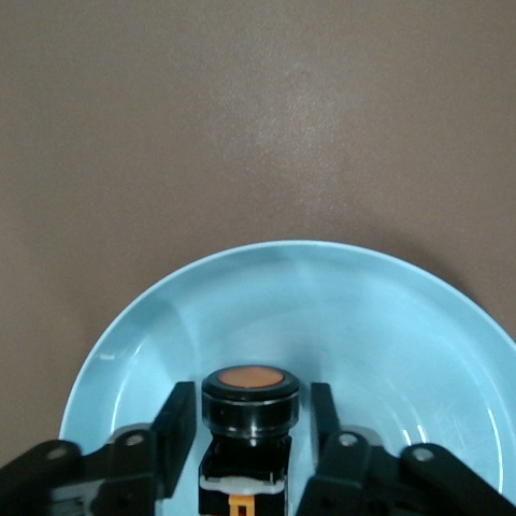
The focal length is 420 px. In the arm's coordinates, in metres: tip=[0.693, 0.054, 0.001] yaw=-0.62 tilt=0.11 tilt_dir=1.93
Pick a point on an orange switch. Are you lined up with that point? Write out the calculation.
Orange switch: pixel (249, 400)
Going straight down, the gripper lands at: (251, 420)
Offset right in the image ≈ 0.005 m
Offset up in the image ≈ 0.018 m
Image right, in the arm's axes = (cos(yaw), sin(yaw)) = (cos(-0.62), sin(-0.62)) = (0.814, -0.581)
Image up, in the arm's axes = (-sin(yaw), cos(yaw)) = (0.581, 0.814)
Move = offset right × image right + offset up × image up = 0.005 × (0.814, -0.581) + 0.018 × (0.581, 0.814) = (0.015, 0.012) m
Target = tip + move = (0.693, 0.054) + (0.015, 0.012) = (0.708, 0.066) m
Distance to move = √(0.015² + 0.012²) = 0.019 m
Lined up (within 0.02 m)? 0.019 < 0.02, so yes
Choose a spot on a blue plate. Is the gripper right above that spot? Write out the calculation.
Blue plate: pixel (382, 321)
Going straight down, the gripper lands at: (251, 420)
Offset right in the image ≈ 0.052 m
Offset up in the image ≈ 0.039 m
Image right, in the arm's axes = (cos(yaw), sin(yaw)) = (cos(-0.62), sin(-0.62)) = (0.814, -0.581)
Image up, in the arm's axes = (-sin(yaw), cos(yaw)) = (0.581, 0.814)
Move = offset right × image right + offset up × image up = 0.052 × (0.814, -0.581) + 0.039 × (0.581, 0.814) = (0.065, 0.002) m
Target = tip + move = (0.693, 0.054) + (0.065, 0.002) = (0.758, 0.056) m
Distance to move = √(0.065² + 0.002²) = 0.065 m
Lined up (within 0.02 m)? 0.065 ≥ 0.02, so no
